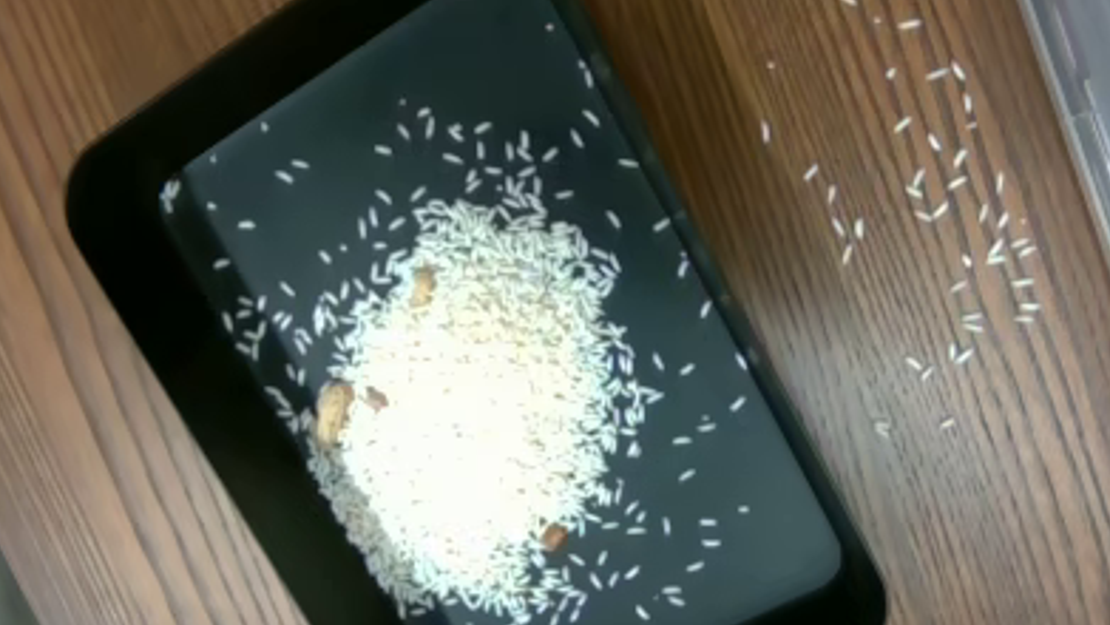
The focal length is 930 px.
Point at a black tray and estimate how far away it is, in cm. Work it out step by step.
Location: (438, 29)
Edges: (233, 499), (702, 249)
Size in the image = sqrt((702 - 233)^2 + (499 - 249)^2) = 531 px
Real size: about 19.2 cm
Depth = focal length * real size / size in the image = 930 * 19.2 / 531 = 33.6 cm
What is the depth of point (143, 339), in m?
0.33
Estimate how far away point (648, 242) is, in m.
0.32
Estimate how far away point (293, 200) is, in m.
0.34
